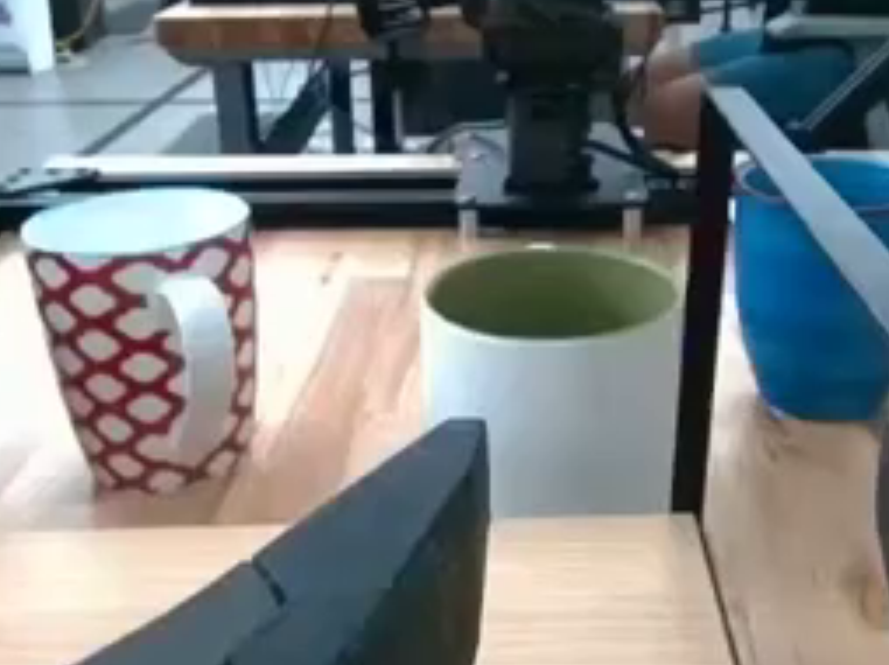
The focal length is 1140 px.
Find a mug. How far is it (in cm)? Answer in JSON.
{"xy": [141, 253], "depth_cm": 40.1}
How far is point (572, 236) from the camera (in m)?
0.738
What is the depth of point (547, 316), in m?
0.445
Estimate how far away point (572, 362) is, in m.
0.370
